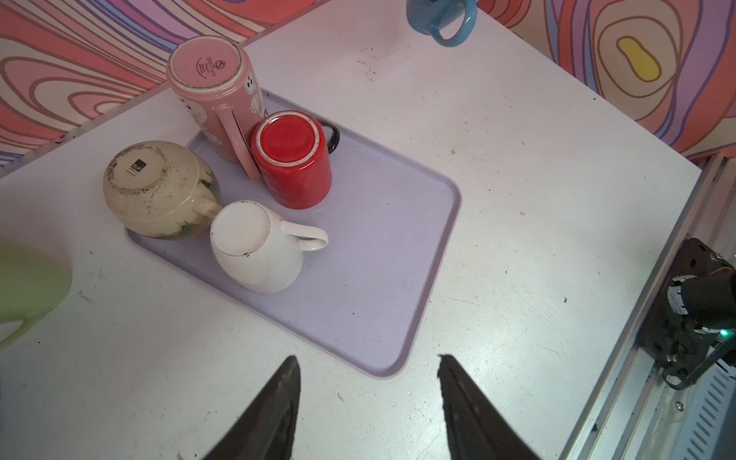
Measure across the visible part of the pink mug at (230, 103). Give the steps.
Actual size: about 8.0 cm
Edge pixels: (200, 125), (258, 84)
Apparent size = sqrt((258 - 200)^2 + (125 - 84)^2) = 71 px
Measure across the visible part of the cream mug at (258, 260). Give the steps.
Actual size: about 8.3 cm
Edge pixels: (247, 287), (278, 213)
Apparent size = sqrt((278 - 247)^2 + (287 - 213)^2) = 80 px
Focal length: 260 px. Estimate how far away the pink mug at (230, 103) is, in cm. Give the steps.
Distance = focal length * actual size / apparent size = 260 * 8.0 / 71 = 29.3 cm
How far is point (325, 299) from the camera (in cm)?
31.6
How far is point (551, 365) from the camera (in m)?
0.318
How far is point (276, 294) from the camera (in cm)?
31.3
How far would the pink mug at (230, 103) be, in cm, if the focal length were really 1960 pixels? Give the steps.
Distance = focal length * actual size / apparent size = 1960 * 8.0 / 71 = 220.8 cm
